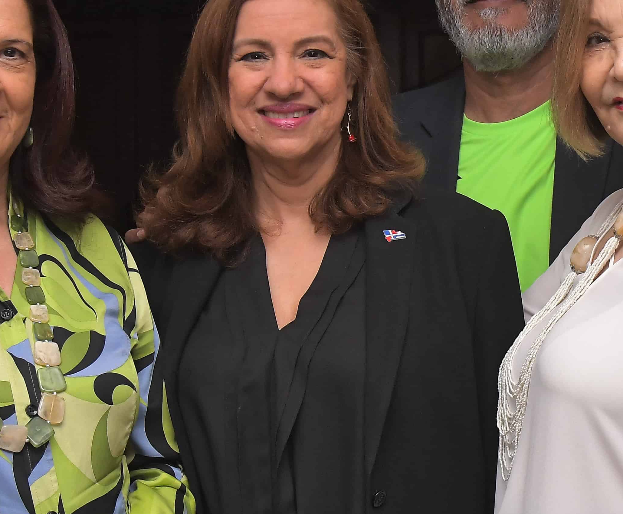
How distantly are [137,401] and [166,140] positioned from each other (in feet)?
19.2

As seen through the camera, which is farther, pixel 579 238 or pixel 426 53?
pixel 426 53

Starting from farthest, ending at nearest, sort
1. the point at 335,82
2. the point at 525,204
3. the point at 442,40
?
the point at 442,40
the point at 525,204
the point at 335,82

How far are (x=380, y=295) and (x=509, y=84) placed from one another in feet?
3.00

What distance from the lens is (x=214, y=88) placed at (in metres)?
2.15

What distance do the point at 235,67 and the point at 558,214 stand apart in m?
0.74

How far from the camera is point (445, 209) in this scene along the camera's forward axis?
211cm

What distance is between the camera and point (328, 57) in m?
2.09

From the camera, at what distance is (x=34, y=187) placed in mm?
1944

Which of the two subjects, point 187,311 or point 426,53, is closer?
point 187,311

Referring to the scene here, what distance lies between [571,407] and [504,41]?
1.19 metres

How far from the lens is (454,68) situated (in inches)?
290

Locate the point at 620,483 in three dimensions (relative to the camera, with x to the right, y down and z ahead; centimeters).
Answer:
(42, 31, 161)

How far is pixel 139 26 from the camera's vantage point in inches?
295

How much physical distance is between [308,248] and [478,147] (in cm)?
69

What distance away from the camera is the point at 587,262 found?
75.7 inches

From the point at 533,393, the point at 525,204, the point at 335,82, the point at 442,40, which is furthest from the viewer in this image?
the point at 442,40

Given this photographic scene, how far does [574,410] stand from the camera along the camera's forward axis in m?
1.64

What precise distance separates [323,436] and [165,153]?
5807 millimetres

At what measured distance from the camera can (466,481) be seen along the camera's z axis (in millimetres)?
1932

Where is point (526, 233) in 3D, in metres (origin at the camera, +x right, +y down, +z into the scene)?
(0.45, -0.05, 2.48)

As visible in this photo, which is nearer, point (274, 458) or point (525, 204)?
point (274, 458)

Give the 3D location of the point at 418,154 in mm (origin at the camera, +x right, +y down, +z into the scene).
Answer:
(197, -189, 2210)
